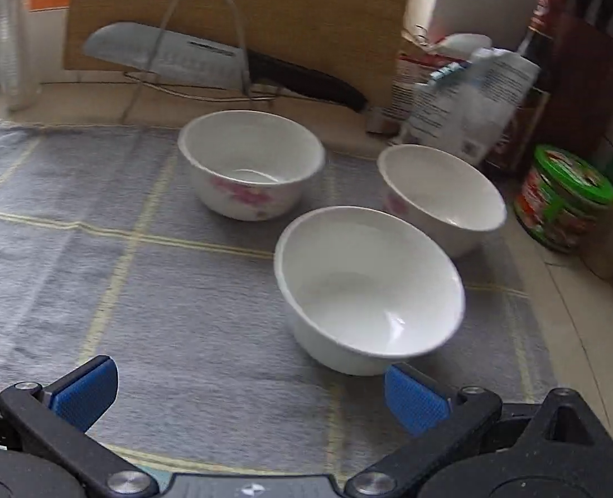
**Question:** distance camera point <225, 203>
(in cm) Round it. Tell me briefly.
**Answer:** Seen from the camera, point <225, 203> lies at a depth of 29 centimeters.

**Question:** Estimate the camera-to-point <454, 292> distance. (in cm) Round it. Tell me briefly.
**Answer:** In this image, the depth of point <454, 292> is roughly 23 centimeters.

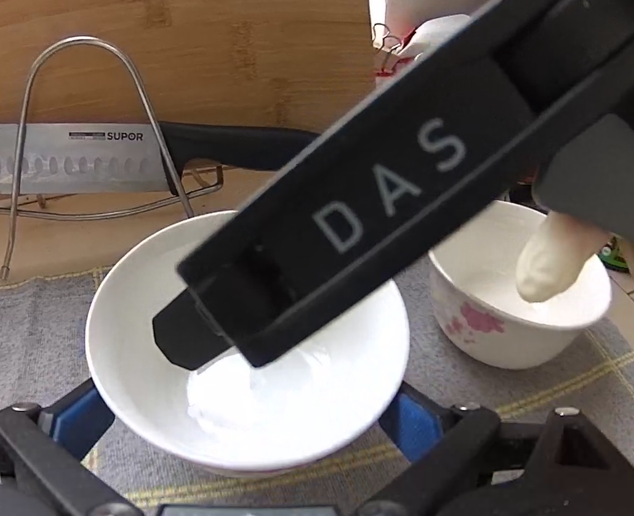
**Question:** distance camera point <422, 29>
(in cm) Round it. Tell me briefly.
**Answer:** Seen from the camera, point <422, 29> lies at a depth of 36 centimeters.

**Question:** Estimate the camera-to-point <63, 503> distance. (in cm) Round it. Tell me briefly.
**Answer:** In this image, the depth of point <63, 503> is roughly 6 centimeters.

